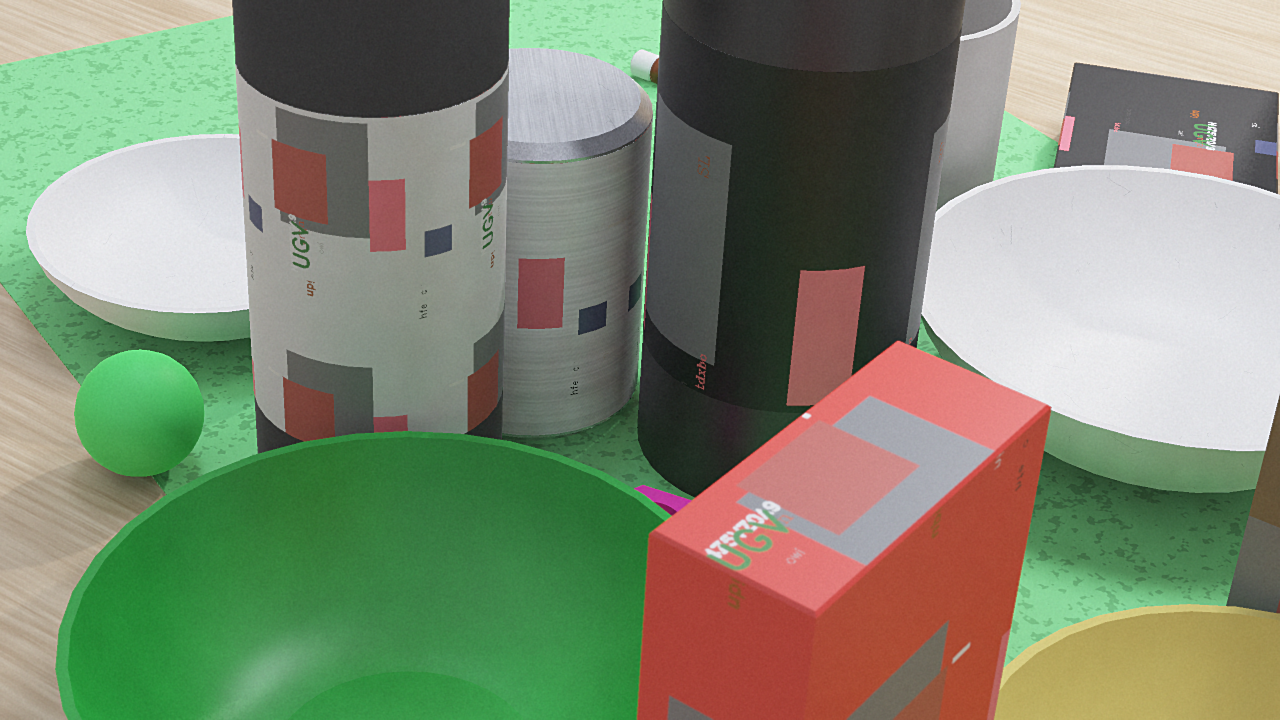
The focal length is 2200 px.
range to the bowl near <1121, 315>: 79.3 cm
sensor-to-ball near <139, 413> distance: 67.1 cm
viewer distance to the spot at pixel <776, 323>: 65.6 cm
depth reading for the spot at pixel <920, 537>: 42.5 cm
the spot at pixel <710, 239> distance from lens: 65.0 cm
